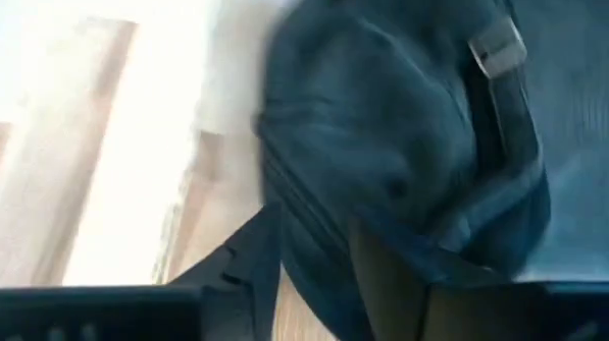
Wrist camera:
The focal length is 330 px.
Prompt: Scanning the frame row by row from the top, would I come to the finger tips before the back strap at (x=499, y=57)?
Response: No.

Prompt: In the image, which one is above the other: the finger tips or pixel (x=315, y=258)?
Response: The finger tips appear above pixel (x=315, y=258) in the image.

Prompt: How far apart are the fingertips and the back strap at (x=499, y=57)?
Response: It measures 5 inches.

